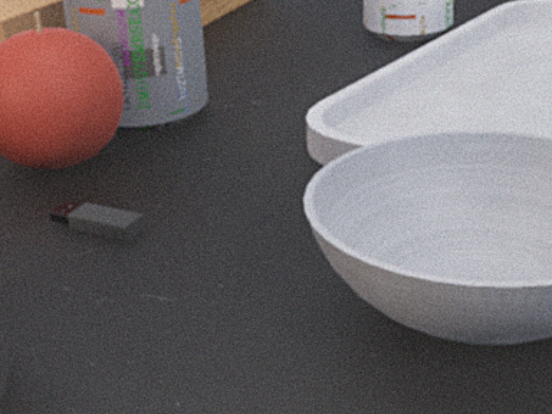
Q: What depth would a depth sensor at the camera report for the plug near (99, 220)?
A: 44.4 cm
Q: What depth would a depth sensor at the camera report for the tray near (535, 85)?
A: 58.7 cm
Q: What depth would a depth sensor at the camera report for the point at (190, 120)?
A: 57.4 cm
